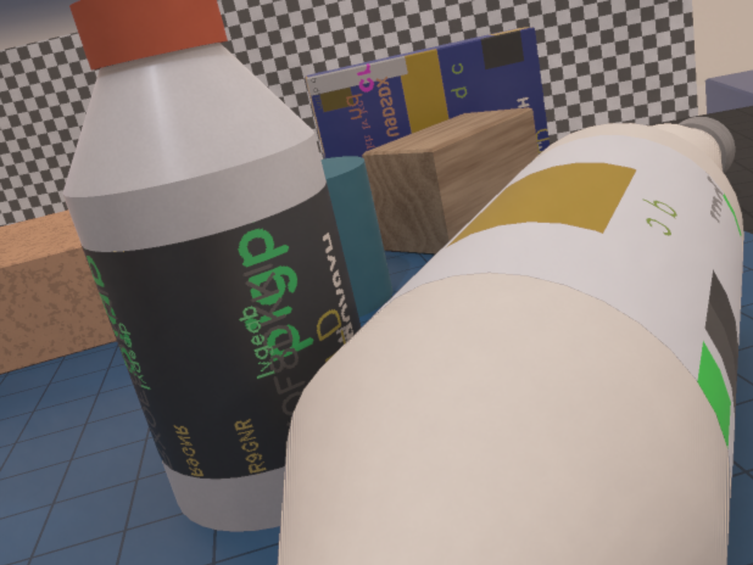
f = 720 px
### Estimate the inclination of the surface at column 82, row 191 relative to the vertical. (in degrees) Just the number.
32

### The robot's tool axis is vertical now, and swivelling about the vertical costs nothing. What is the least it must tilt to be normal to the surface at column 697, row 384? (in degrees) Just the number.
64

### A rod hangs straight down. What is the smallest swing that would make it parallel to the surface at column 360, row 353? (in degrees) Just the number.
54

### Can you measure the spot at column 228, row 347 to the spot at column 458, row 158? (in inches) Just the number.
7.6

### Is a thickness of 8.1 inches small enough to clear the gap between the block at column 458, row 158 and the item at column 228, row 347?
Nope

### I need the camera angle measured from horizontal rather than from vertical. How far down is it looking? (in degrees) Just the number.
19

